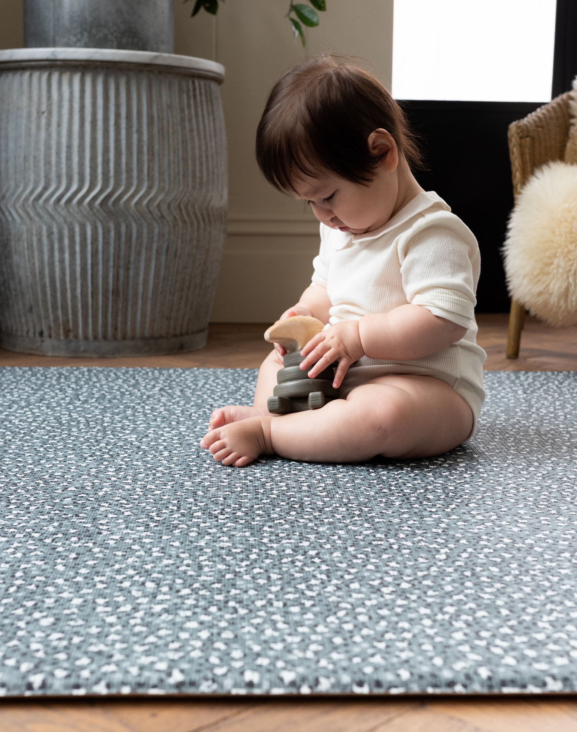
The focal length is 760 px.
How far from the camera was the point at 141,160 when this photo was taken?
1.58m

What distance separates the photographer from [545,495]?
77cm

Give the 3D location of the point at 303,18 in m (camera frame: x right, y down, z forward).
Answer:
(0.04, -0.87, 1.89)

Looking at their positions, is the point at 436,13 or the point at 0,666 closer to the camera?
the point at 0,666

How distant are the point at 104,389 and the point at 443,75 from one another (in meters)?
1.64

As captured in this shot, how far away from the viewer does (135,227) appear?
5.20 feet

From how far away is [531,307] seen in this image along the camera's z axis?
4.85 feet

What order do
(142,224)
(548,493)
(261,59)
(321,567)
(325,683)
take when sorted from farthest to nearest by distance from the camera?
(261,59) → (142,224) → (548,493) → (321,567) → (325,683)

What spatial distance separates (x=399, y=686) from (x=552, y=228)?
3.81 ft

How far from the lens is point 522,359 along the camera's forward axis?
1.63 metres

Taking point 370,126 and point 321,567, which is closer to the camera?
point 321,567

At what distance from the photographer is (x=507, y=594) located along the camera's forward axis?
0.55 metres

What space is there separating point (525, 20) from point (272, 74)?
2.76ft

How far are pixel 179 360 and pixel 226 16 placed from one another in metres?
1.03

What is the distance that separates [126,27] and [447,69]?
1128mm

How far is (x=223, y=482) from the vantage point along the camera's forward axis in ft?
2.59

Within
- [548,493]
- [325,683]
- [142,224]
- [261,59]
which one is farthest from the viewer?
[261,59]

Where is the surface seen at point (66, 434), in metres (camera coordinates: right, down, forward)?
(-0.28, 0.09, 0.96)

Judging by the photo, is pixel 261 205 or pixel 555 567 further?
pixel 261 205

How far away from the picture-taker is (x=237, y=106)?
6.91 feet

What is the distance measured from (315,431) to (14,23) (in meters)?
1.67

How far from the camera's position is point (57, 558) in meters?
0.61

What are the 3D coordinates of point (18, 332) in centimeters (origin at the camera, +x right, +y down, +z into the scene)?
(-59, -7, 167)
